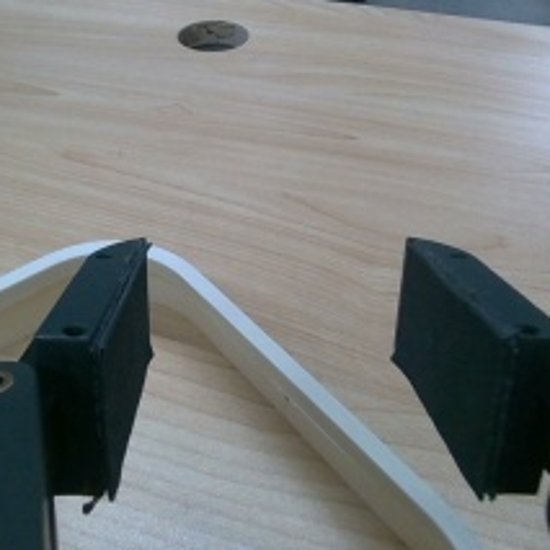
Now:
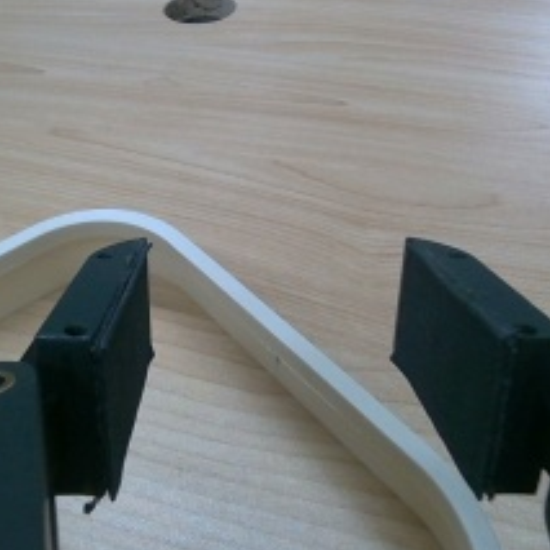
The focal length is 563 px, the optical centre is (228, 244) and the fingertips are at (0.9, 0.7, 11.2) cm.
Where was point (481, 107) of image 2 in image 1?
[489, 147]
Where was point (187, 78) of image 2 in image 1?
[199, 107]
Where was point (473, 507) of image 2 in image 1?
[472, 546]
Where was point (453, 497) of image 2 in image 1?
[455, 538]
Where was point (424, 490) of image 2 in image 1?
[429, 536]
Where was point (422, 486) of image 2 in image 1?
[427, 533]
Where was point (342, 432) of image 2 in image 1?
[348, 474]
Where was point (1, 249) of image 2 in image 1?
[16, 276]
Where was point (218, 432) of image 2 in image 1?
[224, 469]
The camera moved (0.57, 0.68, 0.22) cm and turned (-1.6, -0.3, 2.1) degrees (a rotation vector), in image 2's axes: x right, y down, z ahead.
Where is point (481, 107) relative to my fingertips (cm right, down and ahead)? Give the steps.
Match in image 1: (489, 147)
Lens distortion: small
Without the rotation = (489, 147) rotated by (1.6, 0.3, -2.1) degrees = (490, 121)
Shift in y = 121 - 107 = 14 px
Pixels from centre = 121 - 244 = -123 px
Depth = (focal length * move down - pixels from centre * move ahead) / shift = (563 * 0.68 - (-123) * 0.22) / 14 = (382.84 - (-27.06)) / 14 = 409.9 / 14 = 29.3 cm
Right of the camera ≈ 13.3 cm
Down from the camera ≈ -7.2 cm
Offset = (right, down, depth) - fingertips = (13.3, -7.2, 29.3) - (0.9, 0.7, 11.2) = (12.4, -7.9, 18.1) cm
Would closing now pinch that exact spot? no
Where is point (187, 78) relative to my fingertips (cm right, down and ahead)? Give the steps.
Match in image 1: (199, 107)
Lens distortion: small, but the parallax is too slight for a reliable depth
Estimated depth ≈ 31.7 cm
Right of the camera = (x - centre x) * depth / focal length = (187 - 228) * 31.7 / 563 = -2.3 cm
Down from the camera = (y - centre y) * depth / focal length = (78 - 244) * 31.7 / 563 = -9.3 cm
Offset = (right, down, depth) - fingertips = (-2.3, -9.3, 31.7) - (0.9, 0.7, 11.2) = (-3.2, -10.0, 20.5) cm
Would closing now pinch that exact spot? no
